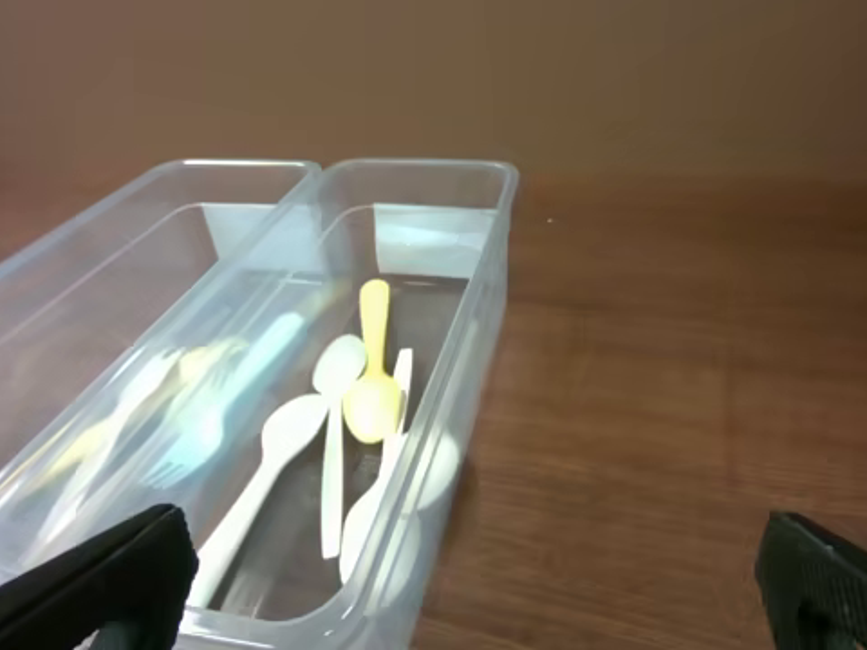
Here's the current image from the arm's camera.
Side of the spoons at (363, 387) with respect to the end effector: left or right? left
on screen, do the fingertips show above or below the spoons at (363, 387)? below
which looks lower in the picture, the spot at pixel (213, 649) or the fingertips the spot at pixel (213, 649)
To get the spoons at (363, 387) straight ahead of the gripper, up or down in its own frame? down
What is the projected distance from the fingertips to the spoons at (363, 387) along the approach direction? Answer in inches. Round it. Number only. 9
